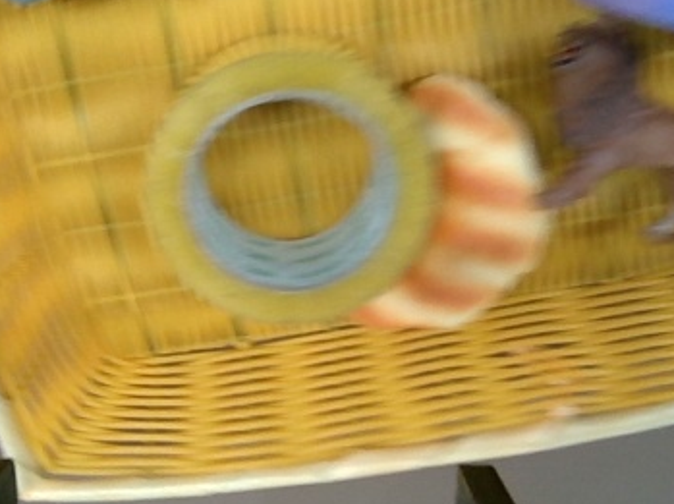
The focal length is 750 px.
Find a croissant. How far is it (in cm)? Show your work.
Pixel: (472, 228)
Edge pixels: (437, 326), (494, 100)
Apparent span = √((494 − 437)² + (326 − 100)²) = 233 px
Actual span ≈ 10.1 cm
Depth = focal length × actual span / apparent span = 750 × 10.1 / 233 = 32.5 cm
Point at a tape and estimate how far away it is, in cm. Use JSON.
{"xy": [288, 184], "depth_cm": 33.9}
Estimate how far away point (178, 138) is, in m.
0.275
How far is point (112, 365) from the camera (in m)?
0.366
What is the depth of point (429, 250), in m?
0.314
